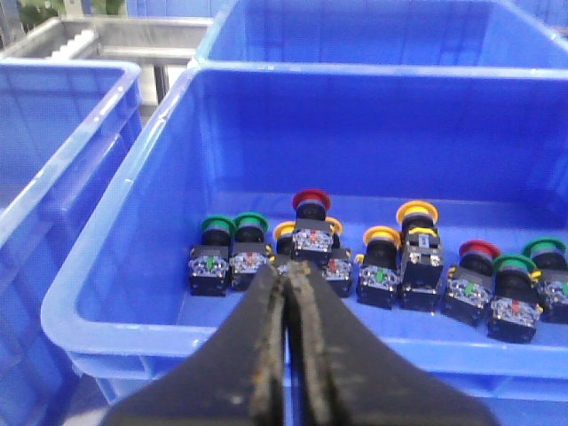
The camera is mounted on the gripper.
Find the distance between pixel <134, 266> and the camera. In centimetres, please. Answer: About 29 centimetres from the camera.
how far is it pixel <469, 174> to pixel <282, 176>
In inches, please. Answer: Estimated: 8 inches.
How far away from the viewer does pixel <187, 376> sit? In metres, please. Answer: Pixel <187, 376> sits about 0.06 metres away.
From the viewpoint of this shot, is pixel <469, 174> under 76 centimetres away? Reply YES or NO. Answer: YES
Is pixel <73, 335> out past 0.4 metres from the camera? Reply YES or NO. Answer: NO
